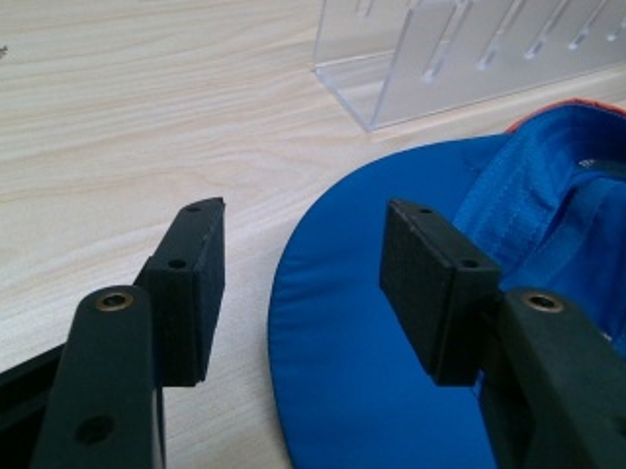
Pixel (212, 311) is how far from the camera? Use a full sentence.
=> Pixel (212, 311) is at a depth of 8.9 centimetres.
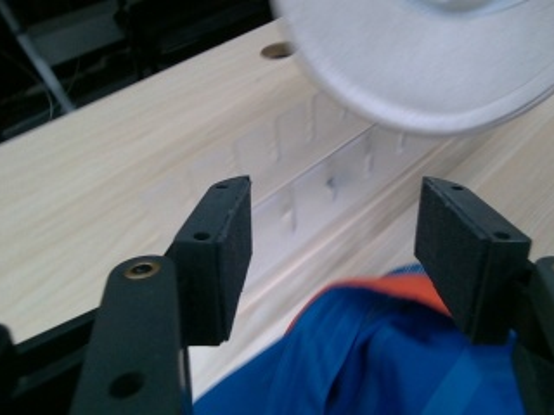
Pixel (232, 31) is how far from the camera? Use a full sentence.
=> Pixel (232, 31) is at a depth of 123.8 centimetres.
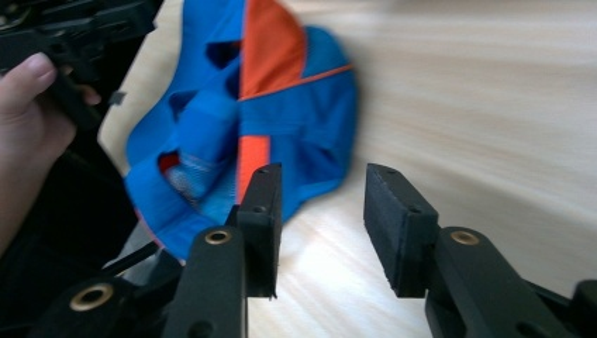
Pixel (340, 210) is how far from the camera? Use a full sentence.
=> Pixel (340, 210) is at a depth of 15.9 centimetres.
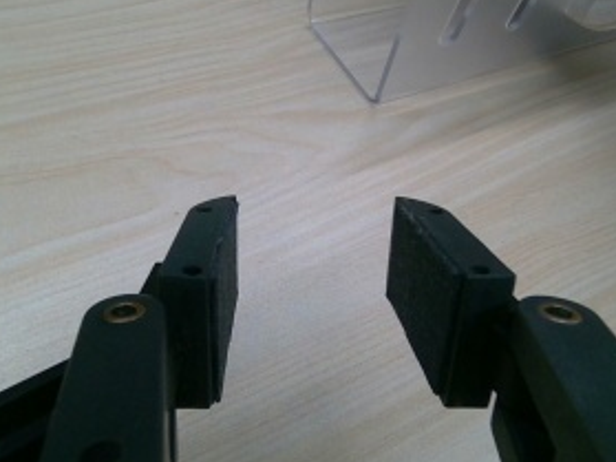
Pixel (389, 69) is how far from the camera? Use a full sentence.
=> Pixel (389, 69) is at a depth of 20.7 centimetres.
